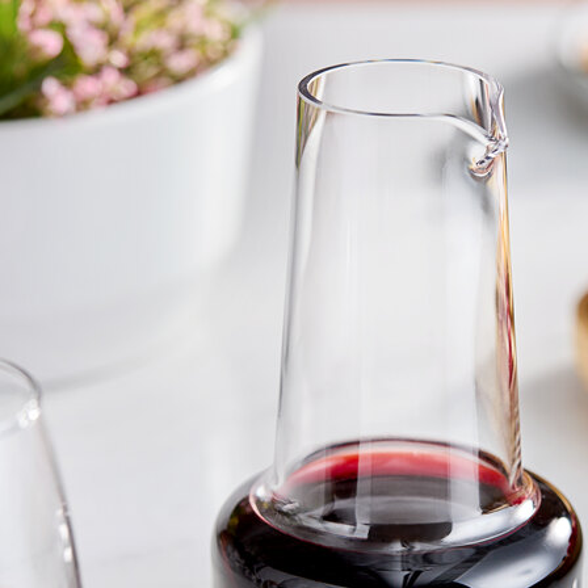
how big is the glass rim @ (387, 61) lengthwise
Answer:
0.05m.
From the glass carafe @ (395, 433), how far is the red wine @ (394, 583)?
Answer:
0.04m.
